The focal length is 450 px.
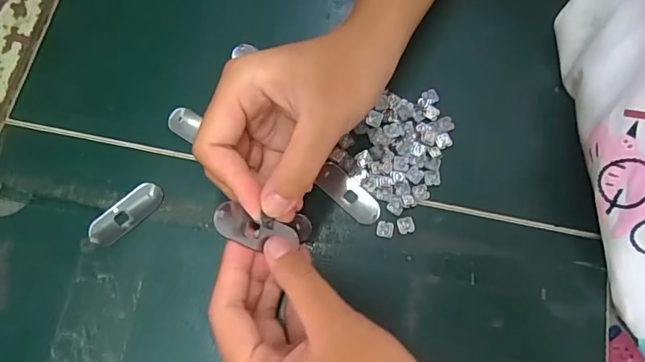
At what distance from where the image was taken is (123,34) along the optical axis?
319 mm

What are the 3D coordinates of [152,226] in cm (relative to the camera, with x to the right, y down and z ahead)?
(-10.7, 2.9, 28.6)

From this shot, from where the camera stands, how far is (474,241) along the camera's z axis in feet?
0.944

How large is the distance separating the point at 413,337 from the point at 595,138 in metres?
0.161

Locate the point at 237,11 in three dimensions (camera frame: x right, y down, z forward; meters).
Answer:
(-0.063, -0.125, 0.335)

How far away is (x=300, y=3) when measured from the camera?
0.334 metres

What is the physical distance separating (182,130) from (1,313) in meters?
0.151

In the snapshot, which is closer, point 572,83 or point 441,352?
point 441,352

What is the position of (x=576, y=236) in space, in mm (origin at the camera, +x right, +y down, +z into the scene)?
(163, 35, 292)

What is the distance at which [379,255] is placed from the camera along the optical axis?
0.932 ft

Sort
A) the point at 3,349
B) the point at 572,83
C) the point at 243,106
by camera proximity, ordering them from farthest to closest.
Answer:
the point at 572,83, the point at 3,349, the point at 243,106

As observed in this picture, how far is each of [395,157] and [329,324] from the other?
134 mm

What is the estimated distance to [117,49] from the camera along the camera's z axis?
1.036ft

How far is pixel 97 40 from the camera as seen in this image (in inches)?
12.53

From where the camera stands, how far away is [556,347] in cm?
27.1

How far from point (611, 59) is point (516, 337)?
17.5 cm

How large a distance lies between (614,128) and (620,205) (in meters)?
0.044

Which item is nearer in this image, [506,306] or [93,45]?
[506,306]

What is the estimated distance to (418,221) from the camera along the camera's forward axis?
0.289m

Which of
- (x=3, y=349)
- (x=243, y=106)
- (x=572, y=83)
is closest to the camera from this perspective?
(x=243, y=106)

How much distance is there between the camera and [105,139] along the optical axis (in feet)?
0.986

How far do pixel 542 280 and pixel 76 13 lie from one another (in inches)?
14.35

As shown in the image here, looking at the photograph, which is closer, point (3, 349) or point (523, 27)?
point (3, 349)
